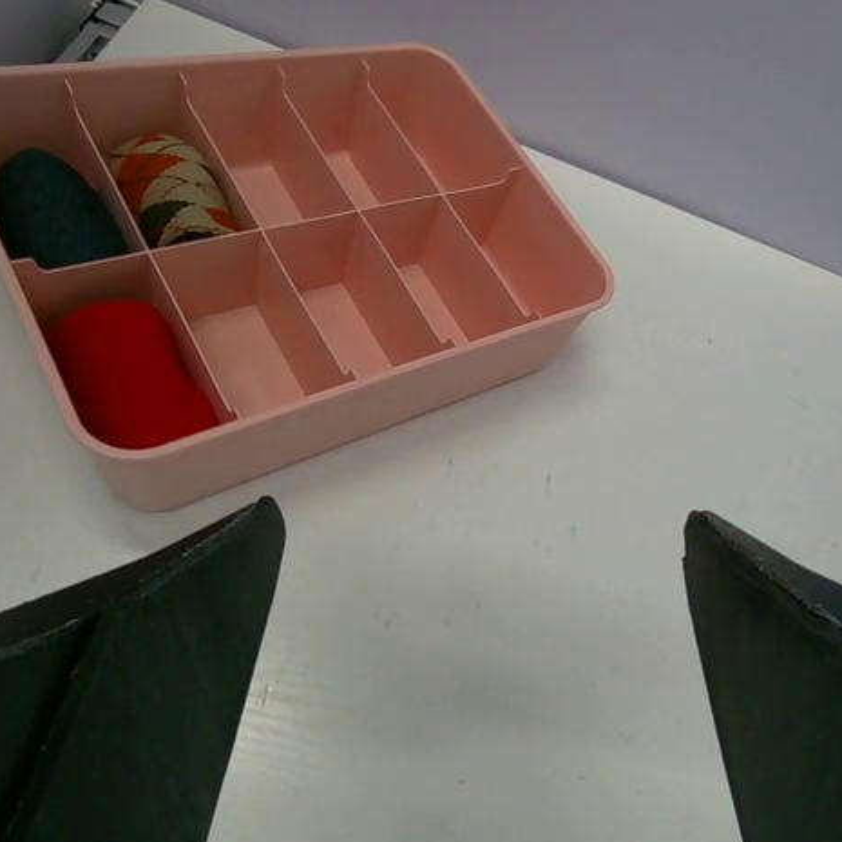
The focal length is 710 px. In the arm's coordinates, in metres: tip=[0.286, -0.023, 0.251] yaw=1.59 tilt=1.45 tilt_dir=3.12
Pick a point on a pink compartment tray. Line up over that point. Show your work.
Pink compartment tray: pixel (406, 294)
Going straight down, the gripper lands at: (323, 724)
Error right in the picture ≈ 0.004 m
Error up in the picture ≈ 0.219 m
Picture right, in the arm's axes = (cos(yaw), sin(yaw)) = (cos(1.59), sin(1.59)) = (-0.019, 1.000)
Picture up, in the arm's axes = (-sin(yaw), cos(yaw)) = (-1.000, -0.019)
Move = error right × picture right + error up × picture up = 0.004 × (-0.019, 1.000) + 0.219 × (-1.000, -0.019) = (-0.219, 0.000) m
Target = tip + move = (0.286, -0.023) + (-0.219, 0.000) = (0.067, -0.023) m
Length of the move = √((-0.219)² + 0.000²) = 0.219 m
Lined up to begin with (within 0.02 m)? 0.219 ≥ 0.02, so no
